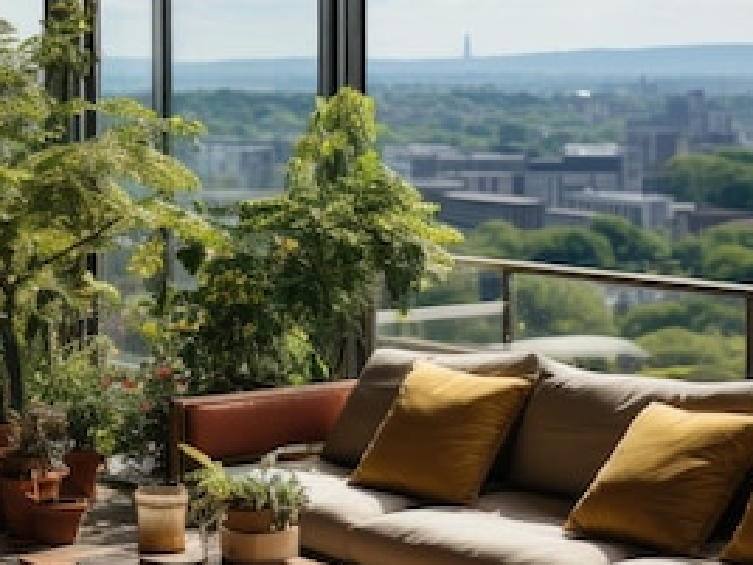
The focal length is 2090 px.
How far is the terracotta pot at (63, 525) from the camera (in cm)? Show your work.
Endpoints: (30, 512), (87, 512)
Physical size ≈ 22.0 cm
Apparent size = 87 - 30 = 57 px
Depth = focal length · physical size / apparent size = 2090 · 22.0 / 57 = 806.7 cm
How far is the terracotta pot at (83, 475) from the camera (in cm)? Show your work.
Endpoints: (87, 448), (87, 503)
Physical size ≈ 22.2 cm
Apparent size = 503 - 448 = 55 px
Depth = focal length · physical size / apparent size = 2090 · 22.2 / 55 = 843.6 cm
